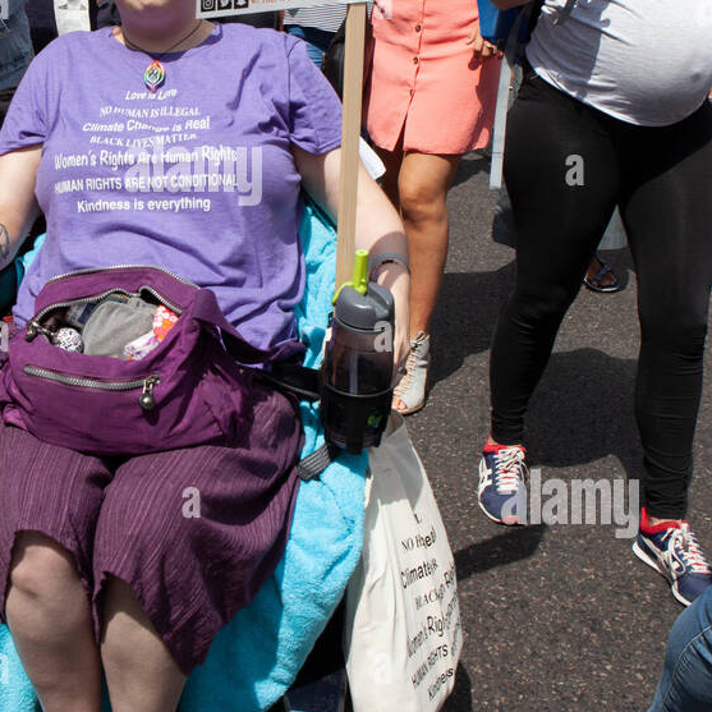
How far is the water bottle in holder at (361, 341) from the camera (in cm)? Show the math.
Edge pixels: (356, 254), (356, 454)
Actual span ~ 31.8 cm
Span in pixels = 454 - 254 = 200 px
Focal length ~ 1130 px
Distance from the camera = focal length * actual span / span in pixels = 1130 * 31.8 / 200 = 179.7 cm
